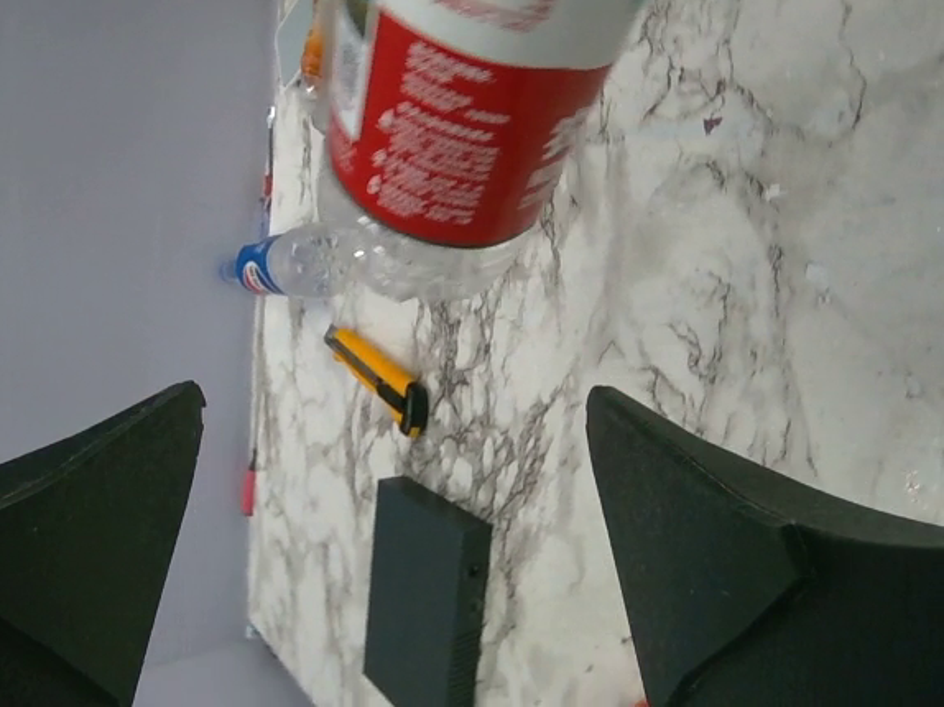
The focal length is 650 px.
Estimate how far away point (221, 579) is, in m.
0.761
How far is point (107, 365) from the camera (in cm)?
65.4
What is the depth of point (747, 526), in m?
0.077
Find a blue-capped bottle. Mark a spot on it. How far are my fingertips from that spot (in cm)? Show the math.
Where the fingertips would meet: at (393, 402), depth ≈ 14.9 cm
Blue-capped bottle: at (303, 262), depth ≈ 55.3 cm
Ahead = object depth − fingertip depth = 55.3 − 14.9 = 40.4 cm
Right of the fingertips ≈ -9.6 cm
Down from the fingertips ≈ -6.9 cm
Distance = √(ahead² + right² + down²) = √(40.4² + (-9.6)² + (-6.9)²) = 42.1 cm
